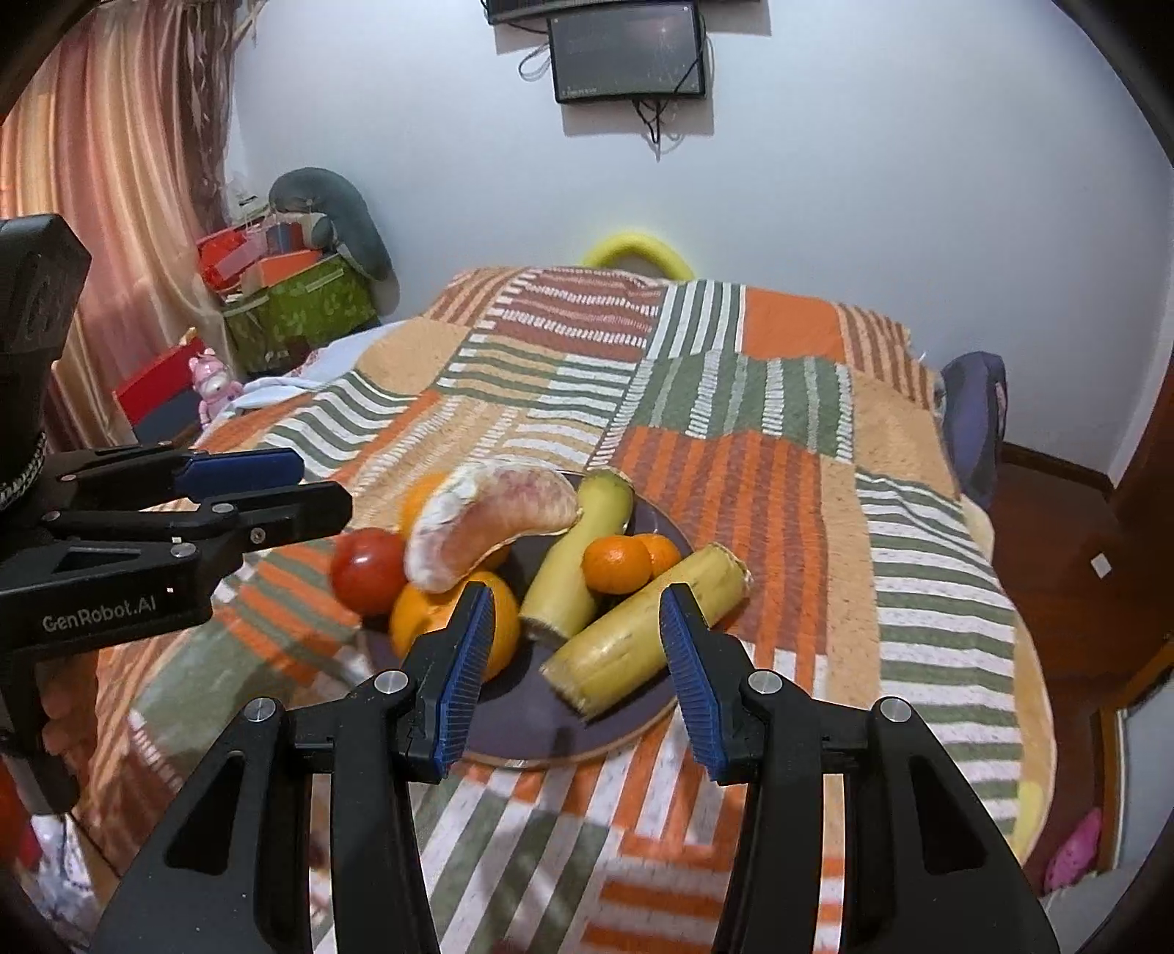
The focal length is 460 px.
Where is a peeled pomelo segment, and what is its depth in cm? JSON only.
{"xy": [491, 525], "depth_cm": 22.1}
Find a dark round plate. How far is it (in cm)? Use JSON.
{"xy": [513, 734], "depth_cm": 19.3}
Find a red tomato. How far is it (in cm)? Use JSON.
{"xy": [366, 569], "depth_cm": 21.2}
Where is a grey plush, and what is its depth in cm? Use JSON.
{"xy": [348, 216], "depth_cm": 121.0}
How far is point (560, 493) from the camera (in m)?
0.252
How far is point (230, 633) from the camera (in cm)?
23.9
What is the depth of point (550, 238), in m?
1.228
